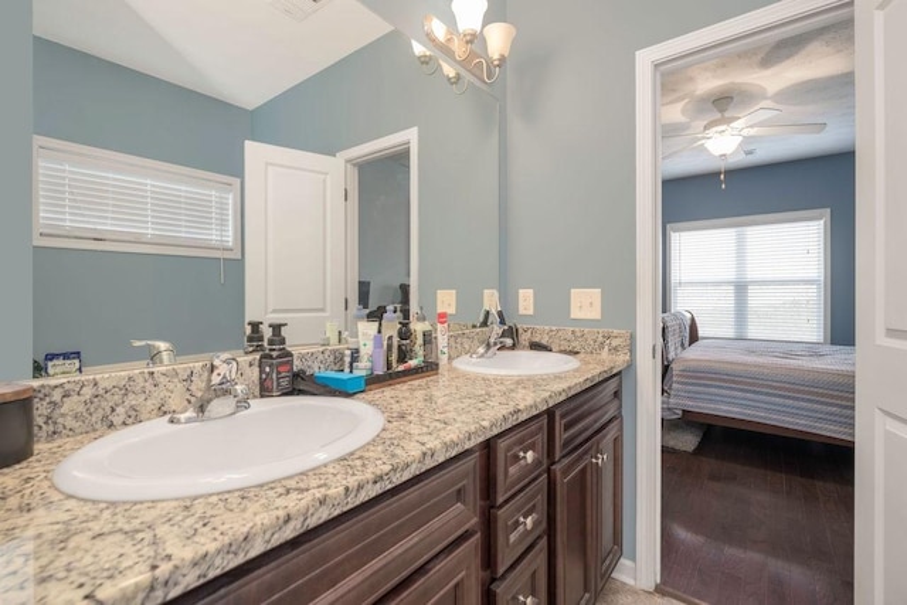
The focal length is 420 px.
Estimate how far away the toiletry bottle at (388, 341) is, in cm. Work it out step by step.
Edge pixels: (391, 304), (384, 371)
True size ≈ 21.7 cm
Size in pixels = sqrt((391 - 384)^2 + (371 - 304)^2) = 67 px
Depth = focal length * true size / size in pixels = 420 * 21.7 / 67 = 136.0 cm
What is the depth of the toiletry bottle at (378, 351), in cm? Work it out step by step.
Edge pixels: (379, 333), (379, 374)
True size ≈ 12.3 cm
Size in pixels = 374 - 333 = 41 px
Depth = focal length * true size / size in pixels = 420 * 12.3 / 41 = 126.0 cm
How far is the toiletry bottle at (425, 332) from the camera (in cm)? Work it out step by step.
Edge pixels: (420, 310), (423, 361)
True size ≈ 17.8 cm
Size in pixels = sqrt((423 - 420)^2 + (361 - 310)^2) = 51 px
Depth = focal length * true size / size in pixels = 420 * 17.8 / 51 = 146.6 cm
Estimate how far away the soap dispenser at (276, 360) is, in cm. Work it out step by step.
Edge pixels: (275, 322), (276, 396)
True size ≈ 18.3 cm
Size in pixels = sqrt((276 - 275)^2 + (396 - 322)^2) = 74 px
Depth = focal length * true size / size in pixels = 420 * 18.3 / 74 = 103.9 cm
